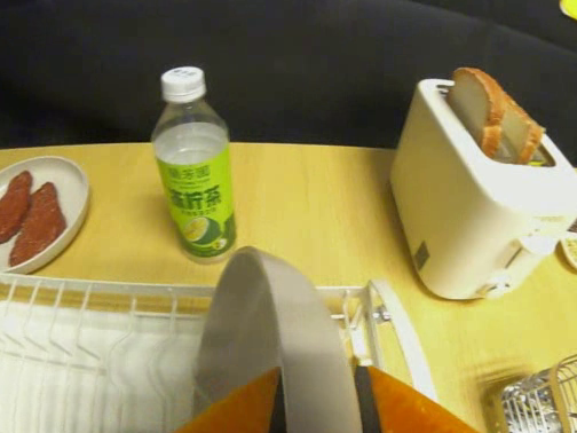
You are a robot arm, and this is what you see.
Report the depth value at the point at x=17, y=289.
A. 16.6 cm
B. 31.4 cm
B.
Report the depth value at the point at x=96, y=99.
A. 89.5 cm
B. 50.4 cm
B.
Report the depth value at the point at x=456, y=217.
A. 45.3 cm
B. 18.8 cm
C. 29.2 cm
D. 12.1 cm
C.
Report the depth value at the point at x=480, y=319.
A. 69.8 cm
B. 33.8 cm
B.
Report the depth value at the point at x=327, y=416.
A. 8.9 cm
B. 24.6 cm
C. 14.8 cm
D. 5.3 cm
A.
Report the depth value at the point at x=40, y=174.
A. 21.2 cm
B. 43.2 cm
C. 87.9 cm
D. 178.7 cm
B.
